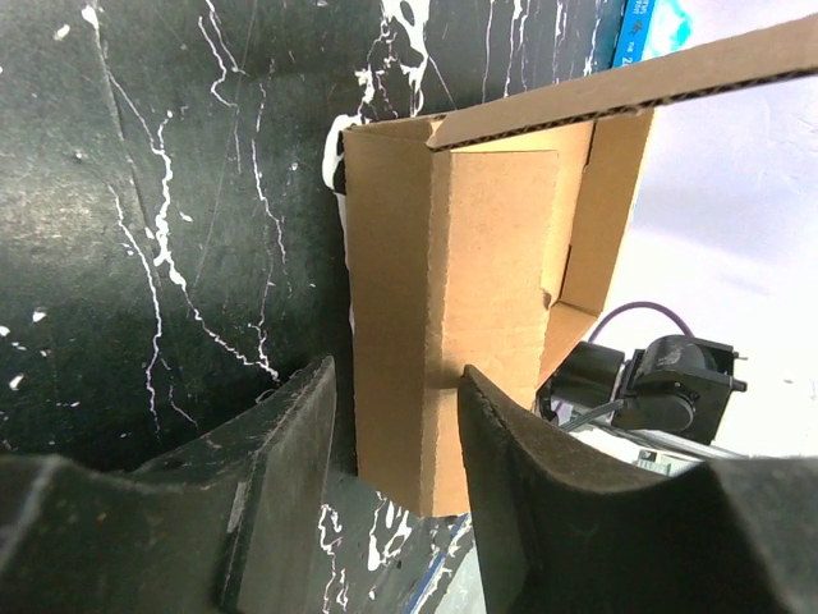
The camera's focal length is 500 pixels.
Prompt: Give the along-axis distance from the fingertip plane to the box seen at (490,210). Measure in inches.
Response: 0.7 inches

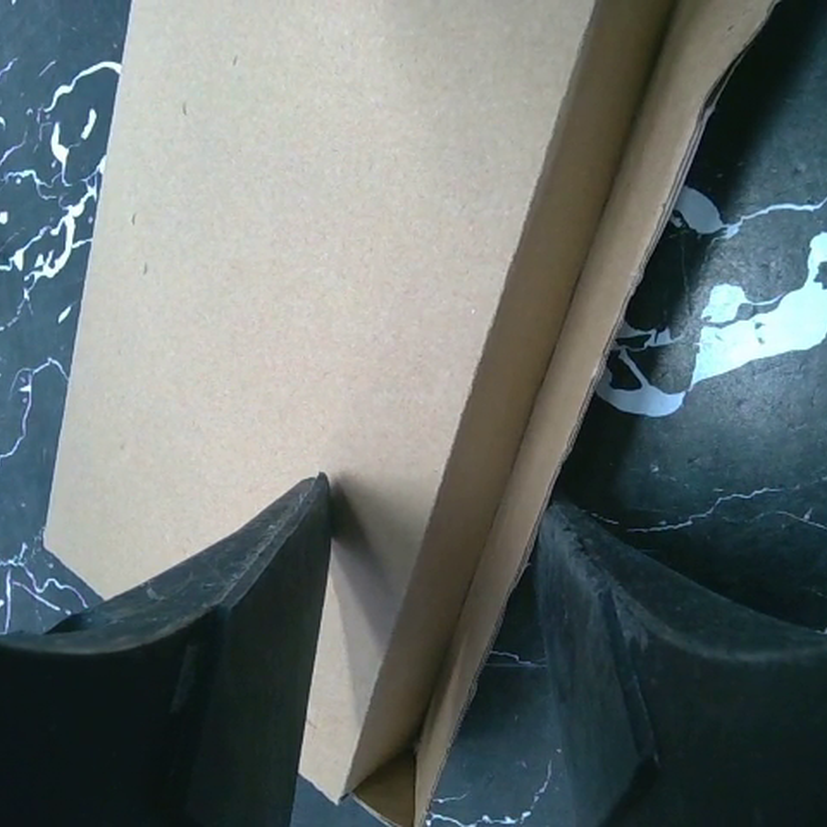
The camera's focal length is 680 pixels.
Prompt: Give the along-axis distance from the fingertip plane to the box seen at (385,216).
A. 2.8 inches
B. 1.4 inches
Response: B

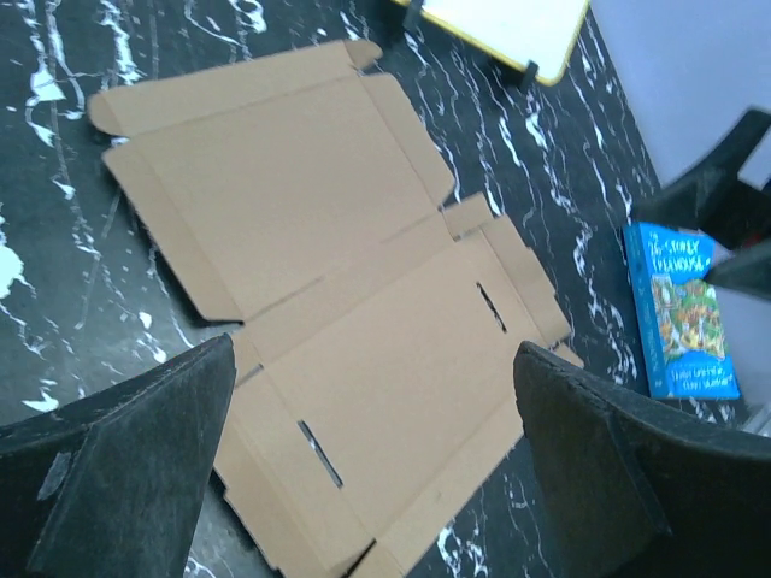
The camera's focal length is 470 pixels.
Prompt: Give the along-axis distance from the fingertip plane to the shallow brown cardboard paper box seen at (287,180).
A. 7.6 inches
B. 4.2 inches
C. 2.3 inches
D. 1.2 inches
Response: A

